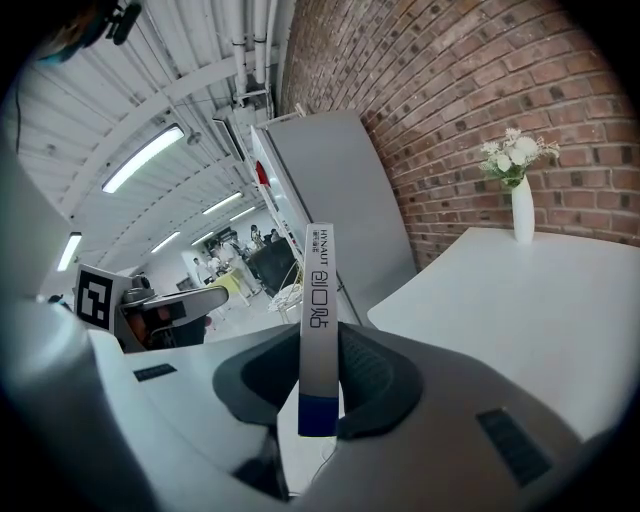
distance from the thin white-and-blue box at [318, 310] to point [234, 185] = 4758mm
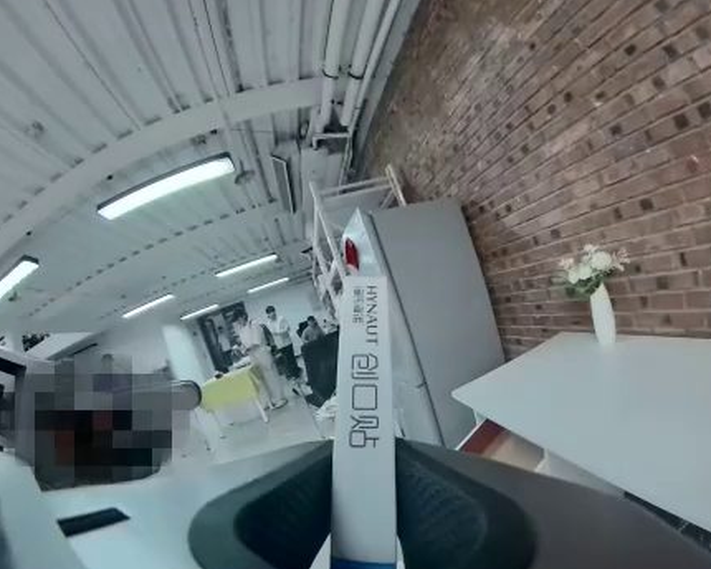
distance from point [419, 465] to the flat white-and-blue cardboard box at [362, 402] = 31mm
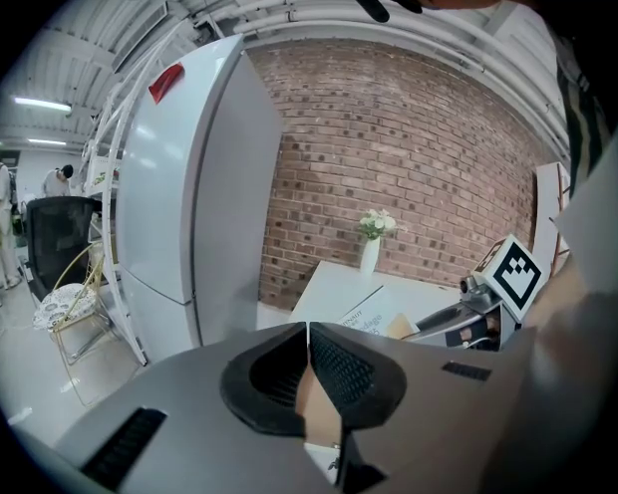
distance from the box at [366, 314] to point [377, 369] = 149mm
